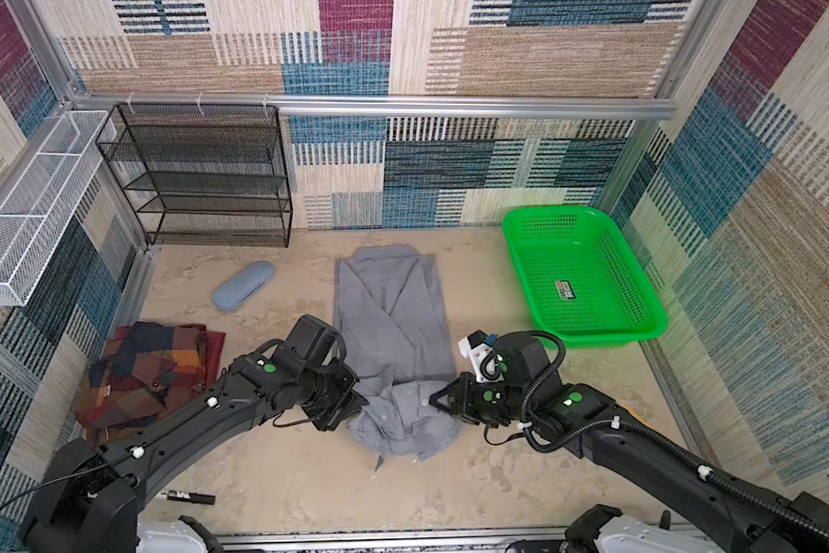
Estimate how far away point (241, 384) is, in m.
0.573
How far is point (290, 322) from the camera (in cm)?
106.4
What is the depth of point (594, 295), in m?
1.096
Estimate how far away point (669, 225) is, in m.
0.988
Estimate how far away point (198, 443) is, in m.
0.504
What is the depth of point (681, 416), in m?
0.966
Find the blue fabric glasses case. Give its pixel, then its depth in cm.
(255, 276), 111.5 cm
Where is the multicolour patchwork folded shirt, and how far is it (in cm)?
(111, 378), 91.9 cm
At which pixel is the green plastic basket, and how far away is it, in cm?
(580, 286), 110.5 cm
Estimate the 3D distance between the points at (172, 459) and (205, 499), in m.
0.417
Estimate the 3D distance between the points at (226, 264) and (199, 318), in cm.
16.9
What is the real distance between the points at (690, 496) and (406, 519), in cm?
45.7
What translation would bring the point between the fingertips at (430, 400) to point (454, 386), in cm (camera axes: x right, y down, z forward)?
3.0, -3.4, -4.2
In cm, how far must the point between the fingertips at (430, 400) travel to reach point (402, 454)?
10.3
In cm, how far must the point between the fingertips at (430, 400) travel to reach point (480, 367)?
11.5
